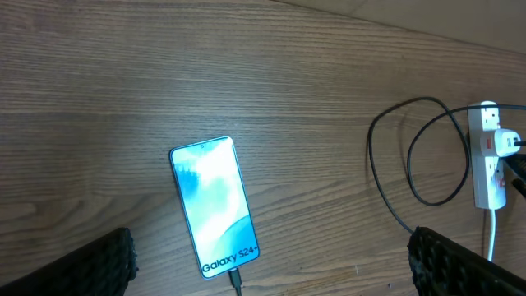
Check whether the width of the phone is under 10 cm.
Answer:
Yes.
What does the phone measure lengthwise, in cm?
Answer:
15.6 cm.
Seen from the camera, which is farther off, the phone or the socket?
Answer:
The socket.
